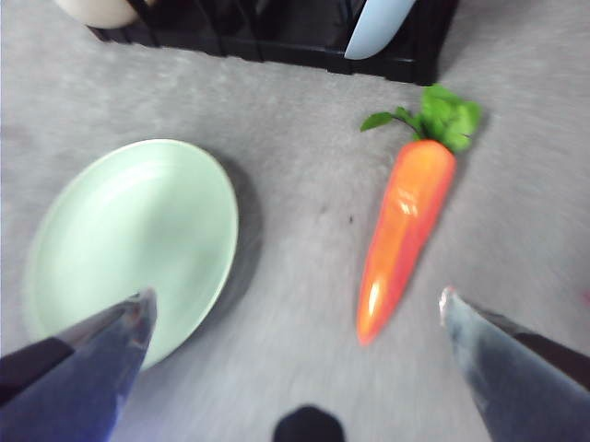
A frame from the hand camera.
where's the carrot relative to the fingertips? xyz in cm, axes x right, y down, z forward
Answer:
(6.8, -1.9, 13.8)
